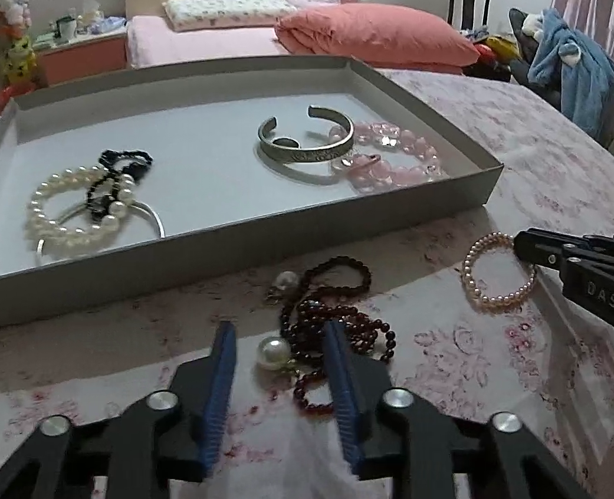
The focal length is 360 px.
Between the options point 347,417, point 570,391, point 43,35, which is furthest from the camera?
point 43,35

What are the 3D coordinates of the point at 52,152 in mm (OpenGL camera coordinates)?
(-186, 71, -213)

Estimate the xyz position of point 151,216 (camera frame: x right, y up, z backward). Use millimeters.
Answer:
(-83, 18, -181)

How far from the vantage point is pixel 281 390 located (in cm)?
13.3

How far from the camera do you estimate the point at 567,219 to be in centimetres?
25.4

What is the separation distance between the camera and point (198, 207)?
0.194 m

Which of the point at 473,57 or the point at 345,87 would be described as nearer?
the point at 345,87

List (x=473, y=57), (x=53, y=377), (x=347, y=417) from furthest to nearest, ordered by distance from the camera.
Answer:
(x=473, y=57), (x=53, y=377), (x=347, y=417)

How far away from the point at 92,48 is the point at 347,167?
70.74 inches

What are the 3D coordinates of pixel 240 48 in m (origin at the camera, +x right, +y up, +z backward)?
(-0.252, 0.798, -1.274)

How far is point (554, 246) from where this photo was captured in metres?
0.177

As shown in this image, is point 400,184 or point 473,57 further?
point 473,57

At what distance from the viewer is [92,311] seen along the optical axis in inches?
5.50

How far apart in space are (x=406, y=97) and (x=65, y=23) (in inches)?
76.00

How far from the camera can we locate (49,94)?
0.223 meters

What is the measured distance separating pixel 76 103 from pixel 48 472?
28.7 cm

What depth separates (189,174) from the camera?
0.213 metres

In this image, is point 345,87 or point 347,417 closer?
point 347,417

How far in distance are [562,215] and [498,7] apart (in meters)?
2.920

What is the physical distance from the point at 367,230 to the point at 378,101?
0.180 meters

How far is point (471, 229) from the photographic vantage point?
8.67 inches

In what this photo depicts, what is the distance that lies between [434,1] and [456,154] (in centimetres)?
303.9

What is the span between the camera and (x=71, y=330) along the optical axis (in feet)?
0.433
